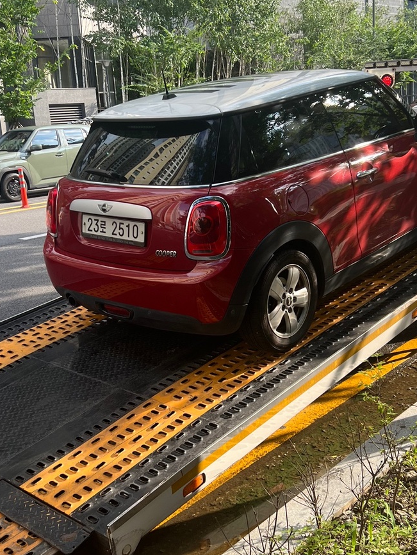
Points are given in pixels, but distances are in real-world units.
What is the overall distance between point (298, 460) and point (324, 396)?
82 centimetres

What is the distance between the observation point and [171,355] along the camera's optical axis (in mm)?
4399

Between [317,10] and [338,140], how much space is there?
38850 millimetres

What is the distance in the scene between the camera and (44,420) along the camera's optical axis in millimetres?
3895

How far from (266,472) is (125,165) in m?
2.03

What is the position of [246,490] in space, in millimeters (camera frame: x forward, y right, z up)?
(3891, 218, -1201)

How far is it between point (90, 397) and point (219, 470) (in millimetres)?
992

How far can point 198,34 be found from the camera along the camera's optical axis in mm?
30860

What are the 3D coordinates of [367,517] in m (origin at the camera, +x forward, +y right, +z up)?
(3.04, 0.71, -1.07)

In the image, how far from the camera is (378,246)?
509cm

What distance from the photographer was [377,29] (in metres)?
40.9

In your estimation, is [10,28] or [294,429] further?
[10,28]

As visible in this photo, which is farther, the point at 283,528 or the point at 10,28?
the point at 10,28

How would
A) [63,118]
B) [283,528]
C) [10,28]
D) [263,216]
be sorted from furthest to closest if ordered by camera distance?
[63,118] → [10,28] → [263,216] → [283,528]

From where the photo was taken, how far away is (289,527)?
2.99m

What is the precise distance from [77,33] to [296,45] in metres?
13.1

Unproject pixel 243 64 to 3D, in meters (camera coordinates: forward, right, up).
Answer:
(35.03, 1.76, 10.79)

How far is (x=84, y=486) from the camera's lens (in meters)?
3.25

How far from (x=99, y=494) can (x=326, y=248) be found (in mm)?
2172

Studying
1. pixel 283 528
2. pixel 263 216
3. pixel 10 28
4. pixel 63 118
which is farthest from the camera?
pixel 63 118

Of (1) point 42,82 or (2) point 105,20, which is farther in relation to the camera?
(2) point 105,20

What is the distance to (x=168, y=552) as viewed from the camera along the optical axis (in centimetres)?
341

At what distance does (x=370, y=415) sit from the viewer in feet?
14.9
